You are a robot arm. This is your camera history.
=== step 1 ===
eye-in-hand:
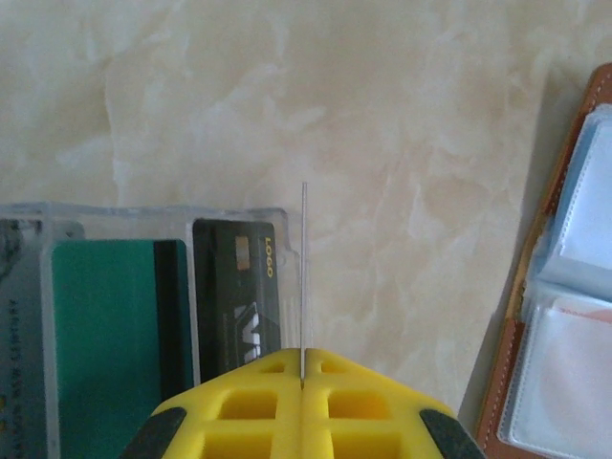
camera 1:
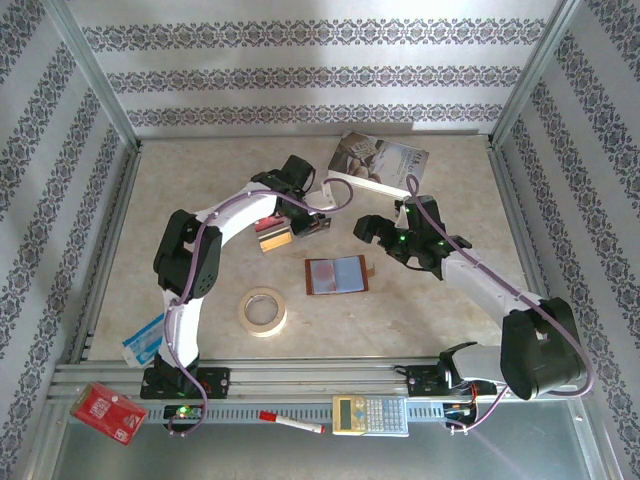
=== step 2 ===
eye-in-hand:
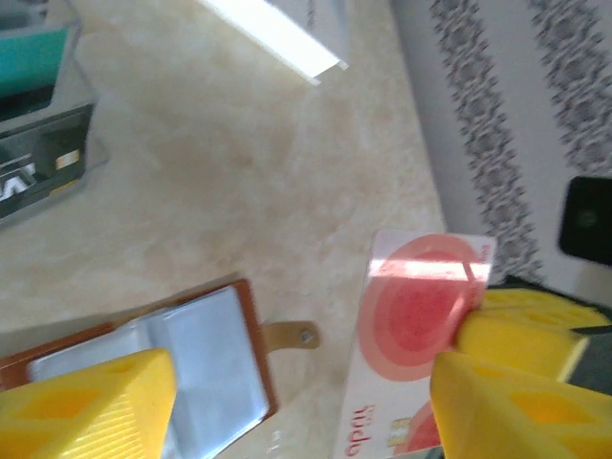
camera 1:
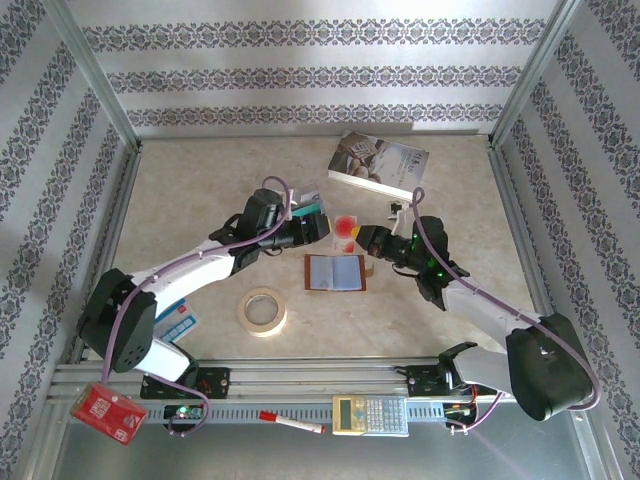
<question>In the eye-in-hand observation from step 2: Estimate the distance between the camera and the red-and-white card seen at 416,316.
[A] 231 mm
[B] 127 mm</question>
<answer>B</answer>
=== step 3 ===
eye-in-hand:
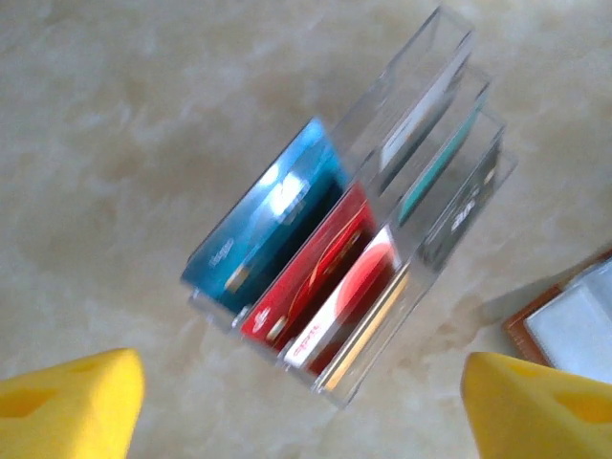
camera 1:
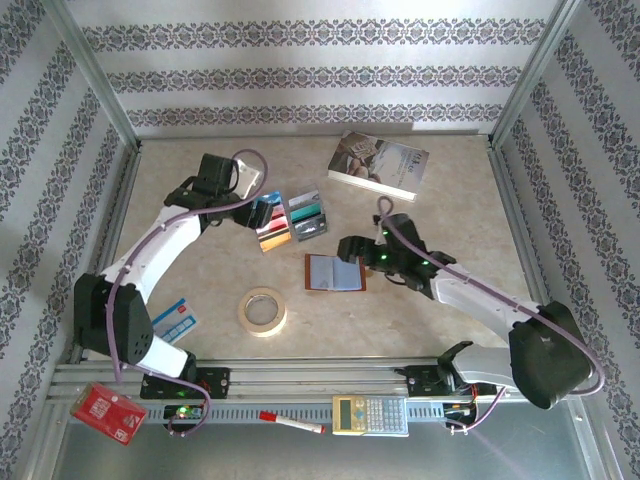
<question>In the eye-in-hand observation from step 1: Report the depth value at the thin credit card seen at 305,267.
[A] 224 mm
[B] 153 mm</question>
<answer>B</answer>
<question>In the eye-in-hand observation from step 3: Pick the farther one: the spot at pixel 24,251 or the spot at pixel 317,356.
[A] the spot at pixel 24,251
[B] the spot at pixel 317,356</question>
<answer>A</answer>
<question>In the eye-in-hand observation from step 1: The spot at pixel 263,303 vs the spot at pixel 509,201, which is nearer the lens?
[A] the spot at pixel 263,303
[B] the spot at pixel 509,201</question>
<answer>A</answer>
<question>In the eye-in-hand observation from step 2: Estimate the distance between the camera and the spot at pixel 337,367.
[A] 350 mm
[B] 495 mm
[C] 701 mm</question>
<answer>A</answer>
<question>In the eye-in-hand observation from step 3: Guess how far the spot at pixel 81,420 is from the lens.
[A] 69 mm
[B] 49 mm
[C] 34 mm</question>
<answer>A</answer>
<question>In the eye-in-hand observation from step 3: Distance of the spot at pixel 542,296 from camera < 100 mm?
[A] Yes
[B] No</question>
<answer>B</answer>
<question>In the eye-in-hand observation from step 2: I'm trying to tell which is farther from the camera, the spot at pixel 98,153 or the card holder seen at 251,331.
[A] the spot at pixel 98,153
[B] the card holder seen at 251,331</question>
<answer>B</answer>
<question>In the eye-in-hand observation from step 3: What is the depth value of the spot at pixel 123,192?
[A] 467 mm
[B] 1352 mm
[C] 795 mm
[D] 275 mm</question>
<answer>D</answer>
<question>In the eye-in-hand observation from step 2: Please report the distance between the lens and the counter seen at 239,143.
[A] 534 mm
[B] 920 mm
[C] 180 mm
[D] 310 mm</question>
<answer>D</answer>
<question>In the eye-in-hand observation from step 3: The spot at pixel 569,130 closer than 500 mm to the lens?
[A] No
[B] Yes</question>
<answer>B</answer>
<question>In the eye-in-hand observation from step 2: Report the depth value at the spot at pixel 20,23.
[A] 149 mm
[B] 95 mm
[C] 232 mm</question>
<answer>A</answer>
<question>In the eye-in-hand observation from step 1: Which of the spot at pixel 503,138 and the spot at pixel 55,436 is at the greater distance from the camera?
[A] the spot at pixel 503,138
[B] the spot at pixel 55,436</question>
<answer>A</answer>
